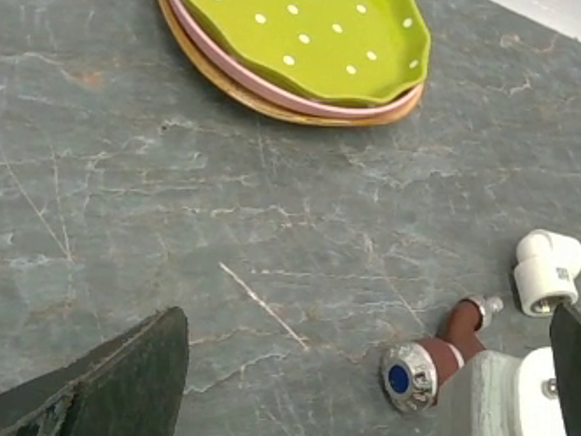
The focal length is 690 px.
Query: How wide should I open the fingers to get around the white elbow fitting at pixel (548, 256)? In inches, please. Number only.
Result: 1.7
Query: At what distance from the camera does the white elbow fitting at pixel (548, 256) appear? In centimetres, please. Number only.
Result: 45.8
